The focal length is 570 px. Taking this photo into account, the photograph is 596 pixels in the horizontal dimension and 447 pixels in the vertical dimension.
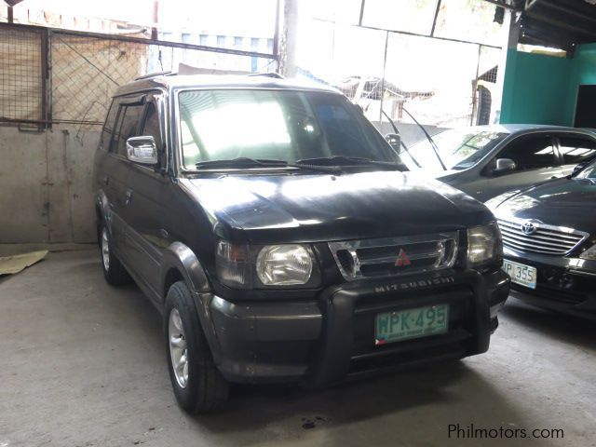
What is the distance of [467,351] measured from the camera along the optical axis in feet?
9.32

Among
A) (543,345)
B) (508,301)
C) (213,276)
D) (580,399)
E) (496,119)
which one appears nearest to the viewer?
(213,276)

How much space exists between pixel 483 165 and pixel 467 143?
588 millimetres

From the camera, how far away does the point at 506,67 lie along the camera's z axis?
10.3 metres

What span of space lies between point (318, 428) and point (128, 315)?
224 cm

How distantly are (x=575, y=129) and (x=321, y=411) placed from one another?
17.5 feet

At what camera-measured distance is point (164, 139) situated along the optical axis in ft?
11.0

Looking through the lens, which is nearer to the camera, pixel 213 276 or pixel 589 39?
pixel 213 276

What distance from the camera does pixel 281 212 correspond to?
265 cm

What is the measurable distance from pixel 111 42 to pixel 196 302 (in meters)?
4.70

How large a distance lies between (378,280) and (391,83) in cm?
737

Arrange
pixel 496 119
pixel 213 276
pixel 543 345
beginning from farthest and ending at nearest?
1. pixel 496 119
2. pixel 543 345
3. pixel 213 276

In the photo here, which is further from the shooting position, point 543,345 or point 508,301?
point 508,301

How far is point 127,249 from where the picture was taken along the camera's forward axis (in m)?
4.24

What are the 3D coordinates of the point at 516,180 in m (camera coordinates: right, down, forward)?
(2.38, -0.47, 6.19)

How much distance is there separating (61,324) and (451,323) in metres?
2.96

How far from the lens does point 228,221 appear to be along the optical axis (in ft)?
8.45

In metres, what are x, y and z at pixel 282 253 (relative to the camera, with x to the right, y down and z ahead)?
(-0.07, 0.14, 2.54)

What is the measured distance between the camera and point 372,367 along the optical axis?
2639 mm

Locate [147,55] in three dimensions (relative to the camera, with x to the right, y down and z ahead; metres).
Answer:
(-1.75, -1.96, 6.61)

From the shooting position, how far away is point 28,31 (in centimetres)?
603

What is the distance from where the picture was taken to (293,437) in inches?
109
